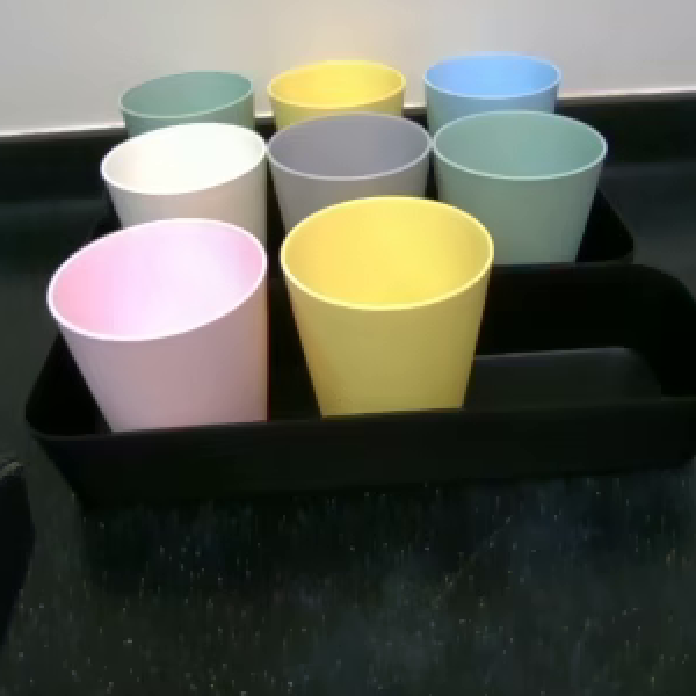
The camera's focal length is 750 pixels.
Which side of the pink cup located at <175, 360> is the midpoint between the yellow cup located at <388, 256> and the pink cup located at <175, 360>, left or right?
Right
In image pixels, stepping by dx = x of the pink cup located at <175, 360> minus x of the yellow cup located at <388, 256> moves you which way, right or left?
Left
To spot the black tray located at <604, 367> near the beginning of an edge-to-edge sweep of the photo, should the sweep begin at the right or left edge?
Right
